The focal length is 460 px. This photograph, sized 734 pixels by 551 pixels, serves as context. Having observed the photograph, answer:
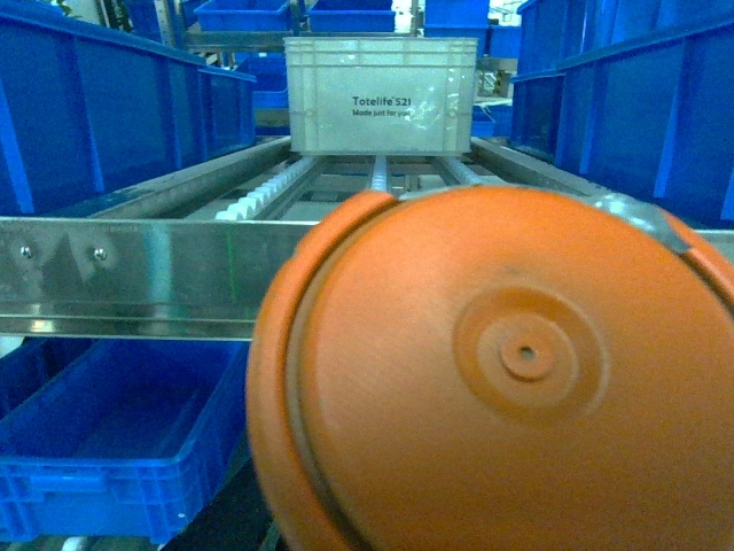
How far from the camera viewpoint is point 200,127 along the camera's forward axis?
737 mm

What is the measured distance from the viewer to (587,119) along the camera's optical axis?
2.009 ft

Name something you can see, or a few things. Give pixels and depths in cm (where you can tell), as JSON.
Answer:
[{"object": "orange cap", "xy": [505, 379], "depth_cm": 6.7}, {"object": "blue crate", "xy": [115, 448]}]

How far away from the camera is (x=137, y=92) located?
542mm

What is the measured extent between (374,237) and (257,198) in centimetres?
51.0

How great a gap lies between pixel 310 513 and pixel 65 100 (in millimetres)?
489

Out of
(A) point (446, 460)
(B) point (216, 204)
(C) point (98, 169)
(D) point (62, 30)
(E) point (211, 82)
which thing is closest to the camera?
(A) point (446, 460)

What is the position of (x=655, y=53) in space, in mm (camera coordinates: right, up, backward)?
(285, 238, -465)

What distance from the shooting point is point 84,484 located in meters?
0.628

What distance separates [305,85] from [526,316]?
954 mm

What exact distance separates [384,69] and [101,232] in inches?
29.05

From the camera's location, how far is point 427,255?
0.077 metres

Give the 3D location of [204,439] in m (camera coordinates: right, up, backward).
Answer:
(-0.267, -0.239, -0.716)

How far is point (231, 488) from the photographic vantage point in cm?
8.1

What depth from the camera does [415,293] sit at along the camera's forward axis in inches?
2.90

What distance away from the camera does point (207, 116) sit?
857 millimetres

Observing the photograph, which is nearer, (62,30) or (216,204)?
(62,30)

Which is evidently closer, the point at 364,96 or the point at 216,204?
the point at 216,204
